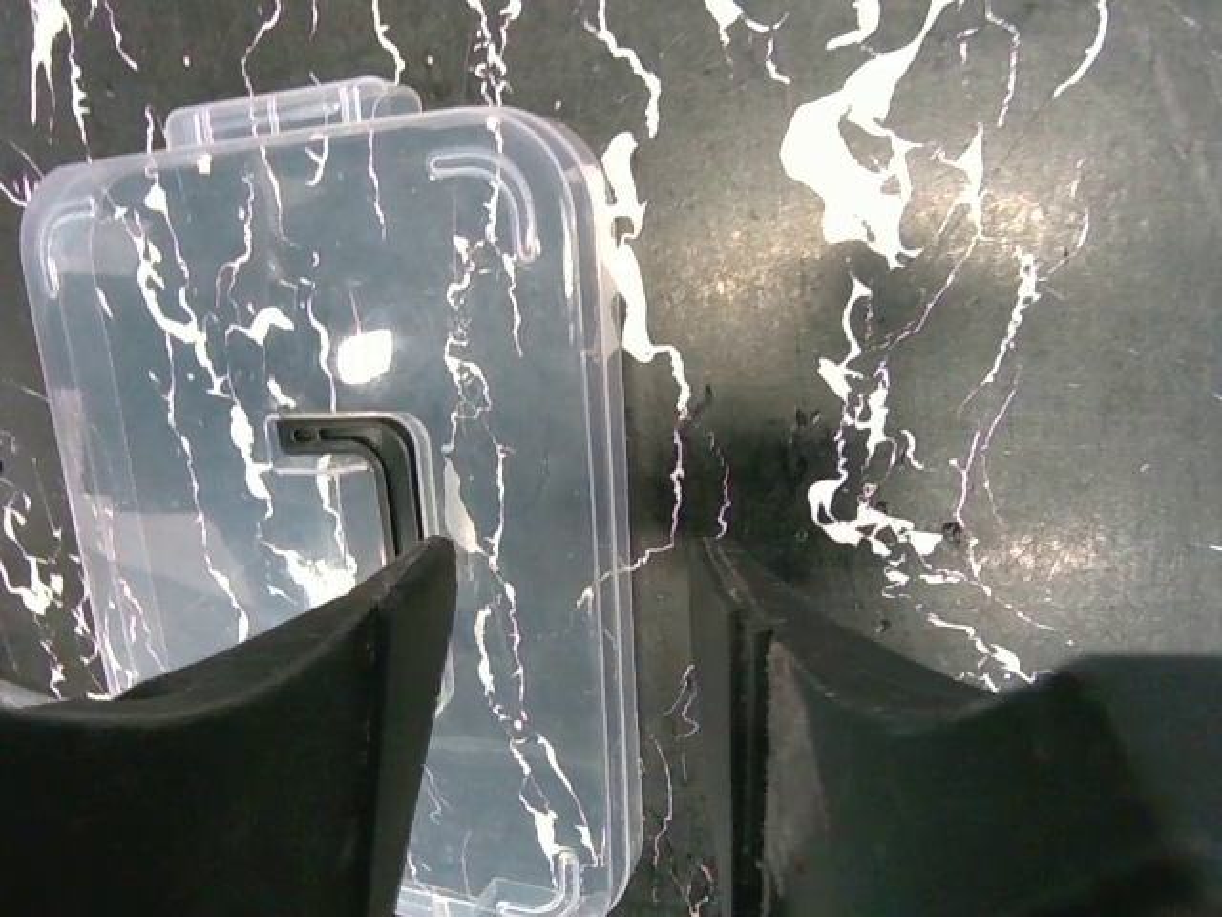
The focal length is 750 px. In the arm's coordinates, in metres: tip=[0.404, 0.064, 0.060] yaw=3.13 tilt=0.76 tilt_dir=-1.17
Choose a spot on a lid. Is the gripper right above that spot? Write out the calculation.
Lid: pixel (325, 323)
Going straight down, the gripper lands at: (638, 499)
Error right in the image ≈ -0.091 m
Error up in the image ≈ 0.043 m
Image right, in the arm's axes = (cos(yaw), sin(yaw)) = (cos(3.13), sin(3.13)) = (-1.000, 0.012)
Image up, in the arm's axes = (-sin(yaw), cos(yaw)) = (-0.012, -1.000)
Move = error right · image right + error up · image up = -0.091 · (-1.000, 0.012) + 0.043 · (-0.012, -1.000) = (0.090, -0.044) m
New position = tip + move = (0.404, 0.064) + (0.090, -0.044) = (0.494, 0.020) m
Distance to move = √(0.090² + (-0.044)²) = 0.100 m
Lined up (within 0.02 m)? 0.100 ≥ 0.02, so no
